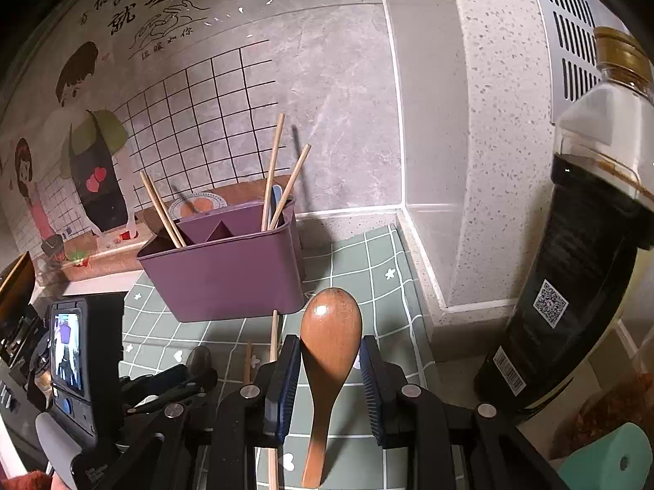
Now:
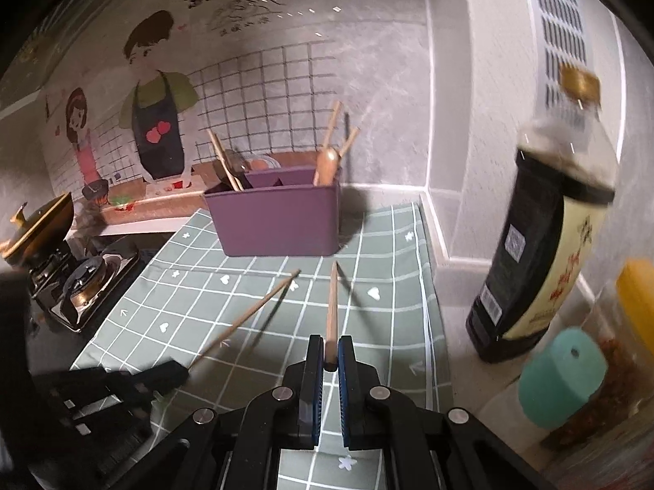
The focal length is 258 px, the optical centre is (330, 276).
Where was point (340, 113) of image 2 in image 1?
[285, 128]
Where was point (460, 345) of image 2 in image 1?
hidden
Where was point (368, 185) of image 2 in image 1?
[332, 211]
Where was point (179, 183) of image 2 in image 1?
[126, 234]
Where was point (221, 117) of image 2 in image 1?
[154, 153]
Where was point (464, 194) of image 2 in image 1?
[466, 224]
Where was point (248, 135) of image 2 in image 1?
[185, 170]
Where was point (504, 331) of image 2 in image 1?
[527, 404]
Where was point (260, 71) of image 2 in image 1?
[188, 92]
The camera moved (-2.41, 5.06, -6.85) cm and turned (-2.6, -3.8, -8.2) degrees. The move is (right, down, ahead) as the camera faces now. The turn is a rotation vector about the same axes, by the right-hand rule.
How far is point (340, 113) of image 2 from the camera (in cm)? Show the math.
Same point in image 1: (285, 128)
Lens distortion: too large to triangulate
Depth ≈ 34.6 cm
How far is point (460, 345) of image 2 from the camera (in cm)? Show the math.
Same point in image 1: hidden, so can't triangulate
Depth ≈ 23.5 cm
